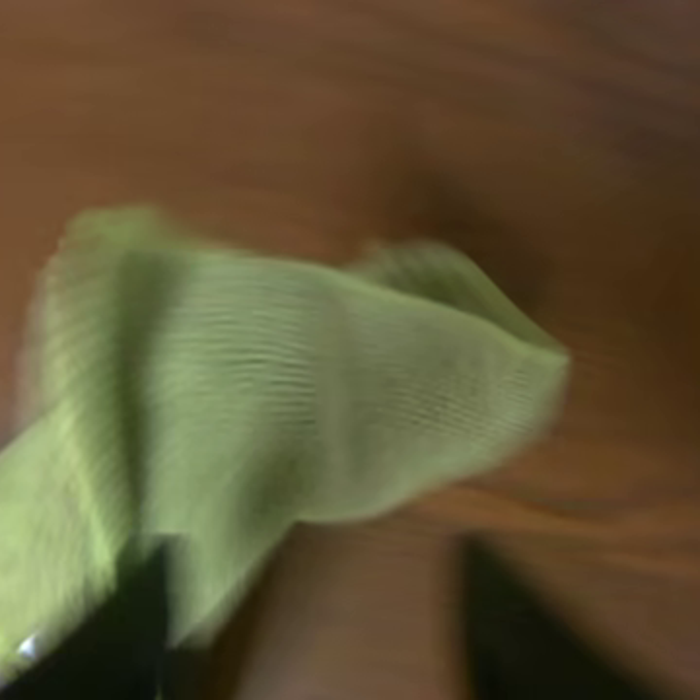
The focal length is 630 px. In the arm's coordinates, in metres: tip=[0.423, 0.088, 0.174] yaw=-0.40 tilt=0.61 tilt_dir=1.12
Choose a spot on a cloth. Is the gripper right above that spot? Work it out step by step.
Cloth: at (269, 391)
Spot straight below the gripper: (296, 502)
Offset right in the image ~ -0.013 m
Offset up in the image ~ 0.046 m
Image right, in the arm's axes = (cos(yaw), sin(yaw)) = (cos(-0.40), sin(-0.40)) = (0.921, -0.389)
Image up, in the arm's axes = (-sin(yaw), cos(yaw)) = (0.389, 0.921)
Move = offset right * image right + offset up * image up = -0.013 * (0.921, -0.389) + 0.046 * (0.389, 0.921) = (0.006, 0.047) m
Goal = tip + move = (0.423, 0.088) + (0.006, 0.047) = (0.429, 0.135) m
Distance to move = sqrt(0.006**2 + 0.047**2) = 0.047 m
Lined up (within 0.02 m)? 0.047 >= 0.02, so no
